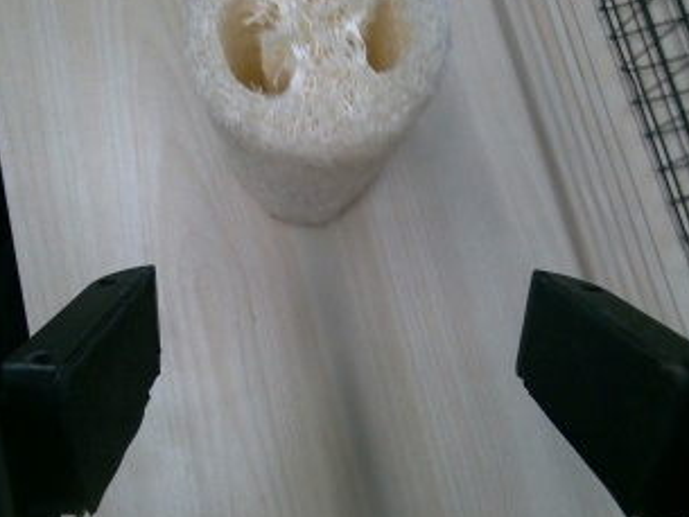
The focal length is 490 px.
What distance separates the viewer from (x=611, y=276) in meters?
0.189

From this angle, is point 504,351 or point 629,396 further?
point 504,351

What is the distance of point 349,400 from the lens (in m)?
0.179

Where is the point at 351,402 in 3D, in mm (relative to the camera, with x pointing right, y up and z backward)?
(2, -52, -178)

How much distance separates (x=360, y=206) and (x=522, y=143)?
0.066 m

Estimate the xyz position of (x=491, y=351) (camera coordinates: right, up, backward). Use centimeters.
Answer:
(5.2, -3.3, -18.4)

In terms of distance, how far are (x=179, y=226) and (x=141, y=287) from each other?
0.103 meters

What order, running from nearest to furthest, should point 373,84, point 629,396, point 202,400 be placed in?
point 629,396, point 373,84, point 202,400

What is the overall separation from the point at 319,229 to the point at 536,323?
0.338 ft

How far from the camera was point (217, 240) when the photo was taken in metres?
0.183

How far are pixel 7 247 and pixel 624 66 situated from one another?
12.95 inches

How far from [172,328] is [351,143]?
104mm

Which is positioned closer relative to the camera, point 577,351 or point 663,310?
point 577,351

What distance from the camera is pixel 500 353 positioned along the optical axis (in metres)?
0.184

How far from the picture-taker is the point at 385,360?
18.1cm

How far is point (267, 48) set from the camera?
11.6cm

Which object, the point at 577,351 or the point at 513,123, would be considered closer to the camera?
the point at 577,351

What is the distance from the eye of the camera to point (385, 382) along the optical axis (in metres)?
0.180

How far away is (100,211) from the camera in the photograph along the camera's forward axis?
0.182 metres

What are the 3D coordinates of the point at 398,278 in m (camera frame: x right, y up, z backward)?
(0.019, -0.008, -0.185)

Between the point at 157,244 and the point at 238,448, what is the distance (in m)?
0.081

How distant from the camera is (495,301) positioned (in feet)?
0.610

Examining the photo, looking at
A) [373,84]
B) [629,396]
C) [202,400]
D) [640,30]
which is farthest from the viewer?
[640,30]
